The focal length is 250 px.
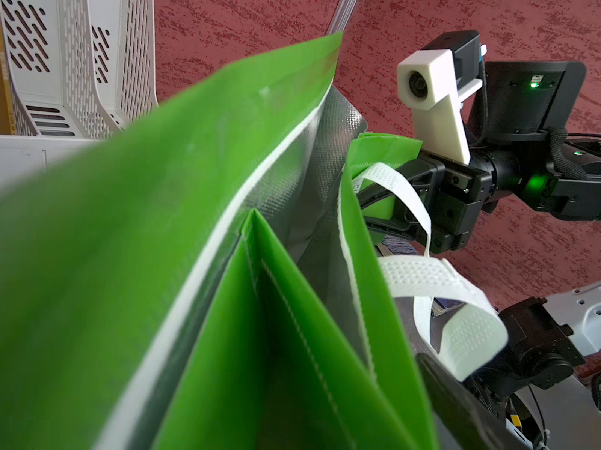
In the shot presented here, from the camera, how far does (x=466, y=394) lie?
6.5 cm

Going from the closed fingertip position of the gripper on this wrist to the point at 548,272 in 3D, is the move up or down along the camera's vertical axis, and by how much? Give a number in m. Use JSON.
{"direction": "down", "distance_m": 0.054}

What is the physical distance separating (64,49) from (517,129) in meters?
0.618

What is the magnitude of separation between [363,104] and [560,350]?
0.692m

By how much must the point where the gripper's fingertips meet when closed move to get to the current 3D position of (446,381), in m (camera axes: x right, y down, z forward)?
(0.038, -0.012, -0.030)

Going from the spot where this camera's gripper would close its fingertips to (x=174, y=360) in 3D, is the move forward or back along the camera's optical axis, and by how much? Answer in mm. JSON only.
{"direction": "back", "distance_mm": 32}

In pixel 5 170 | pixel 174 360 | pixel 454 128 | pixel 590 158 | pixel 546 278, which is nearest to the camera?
pixel 174 360

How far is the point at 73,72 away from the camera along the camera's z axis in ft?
1.307

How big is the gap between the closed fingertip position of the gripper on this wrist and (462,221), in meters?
0.178

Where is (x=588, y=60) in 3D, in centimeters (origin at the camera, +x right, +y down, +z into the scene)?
(57.3, -30.6, 50.0)

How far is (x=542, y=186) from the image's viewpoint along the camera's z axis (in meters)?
0.217

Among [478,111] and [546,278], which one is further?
[546,278]

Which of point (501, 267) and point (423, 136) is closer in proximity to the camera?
point (423, 136)

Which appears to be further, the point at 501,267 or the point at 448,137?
the point at 501,267

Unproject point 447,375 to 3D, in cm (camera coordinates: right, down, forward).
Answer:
(3.9, 3.8, 6.8)

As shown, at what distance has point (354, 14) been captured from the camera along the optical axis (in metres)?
0.745

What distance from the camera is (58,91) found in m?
0.430

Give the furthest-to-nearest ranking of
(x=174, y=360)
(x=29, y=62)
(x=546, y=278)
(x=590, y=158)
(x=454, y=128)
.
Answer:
(x=546, y=278), (x=29, y=62), (x=590, y=158), (x=454, y=128), (x=174, y=360)

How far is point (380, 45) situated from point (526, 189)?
672mm

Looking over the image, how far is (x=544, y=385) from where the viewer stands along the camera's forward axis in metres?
0.345

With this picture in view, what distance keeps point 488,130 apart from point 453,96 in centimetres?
6.0

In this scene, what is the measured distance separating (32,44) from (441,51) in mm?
563

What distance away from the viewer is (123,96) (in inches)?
18.90

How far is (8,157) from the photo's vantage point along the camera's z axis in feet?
0.803

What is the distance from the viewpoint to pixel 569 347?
0.323 meters

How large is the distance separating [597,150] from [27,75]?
728 millimetres

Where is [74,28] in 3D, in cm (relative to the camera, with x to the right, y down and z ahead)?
(-32.6, -26.7, 36.3)
